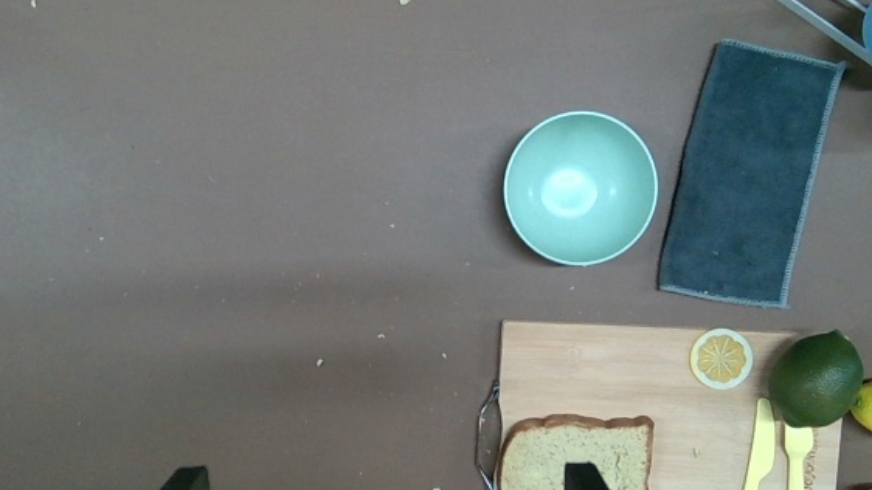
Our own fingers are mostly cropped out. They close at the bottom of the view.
The gap from the gripper tips to the cutting board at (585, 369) is around 43.6 cm.
In the photo, the bread is found to the right of the gripper.
The remaining forward travel before the fingers are even with the bread is 37.2 cm.
